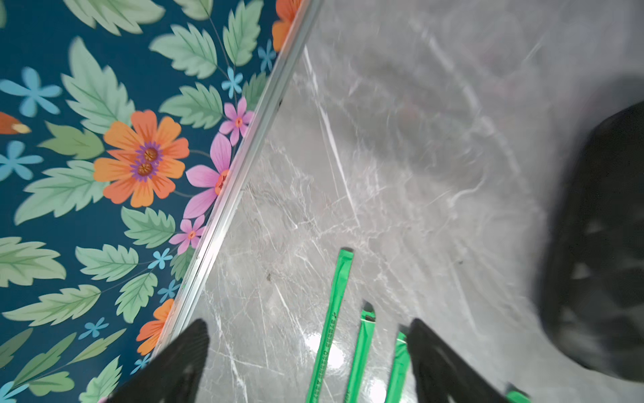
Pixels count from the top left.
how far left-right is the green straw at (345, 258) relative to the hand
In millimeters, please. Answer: Probably 34 mm right.
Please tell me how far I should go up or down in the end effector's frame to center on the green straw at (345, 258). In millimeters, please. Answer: It's 60 mm down.
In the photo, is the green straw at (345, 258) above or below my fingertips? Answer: In the photo, the green straw at (345, 258) is above the fingertips.
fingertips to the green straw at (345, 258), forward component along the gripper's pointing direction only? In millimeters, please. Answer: That'd be 115 mm.
